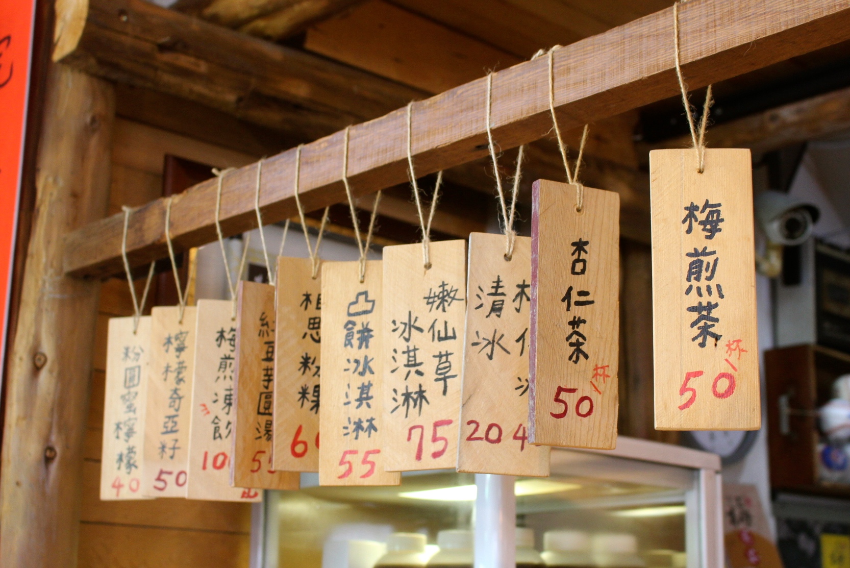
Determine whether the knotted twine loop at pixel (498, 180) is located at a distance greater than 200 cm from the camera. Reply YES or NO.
NO
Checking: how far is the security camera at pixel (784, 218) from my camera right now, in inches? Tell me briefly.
From the viewpoint of this photo, the security camera at pixel (784, 218) is 92.5 in away.
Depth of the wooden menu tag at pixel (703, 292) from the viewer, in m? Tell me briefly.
The camera is separated from the wooden menu tag at pixel (703, 292) by 0.864 m.
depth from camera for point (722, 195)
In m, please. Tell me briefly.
The camera is separated from point (722, 195) by 0.880 m.
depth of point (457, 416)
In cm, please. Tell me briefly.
Seen from the camera, point (457, 416) lies at a depth of 96.6 cm.
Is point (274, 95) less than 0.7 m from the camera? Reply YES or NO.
NO
